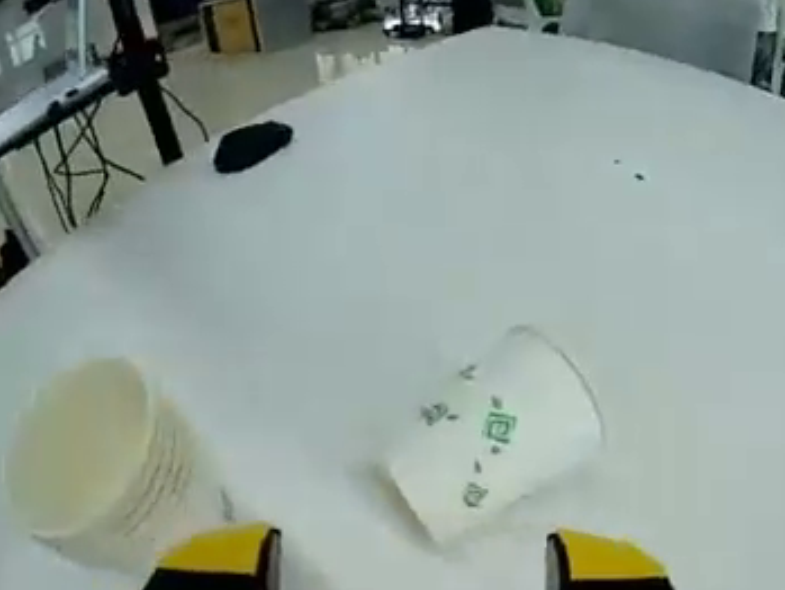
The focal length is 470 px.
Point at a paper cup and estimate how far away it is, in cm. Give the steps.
Pixel: (513, 419)
Opposite edges: (402, 496), (579, 374)
Size in pixels = sqrt((579 - 402)^2 + (496 - 374)^2) = 215 px
True size: about 8.3 cm
Distance = focal length * true size / size in pixels = 470 * 8.3 / 215 = 18.1 cm
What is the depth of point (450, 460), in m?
0.172
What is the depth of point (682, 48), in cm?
74.4
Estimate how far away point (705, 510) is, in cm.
18.9
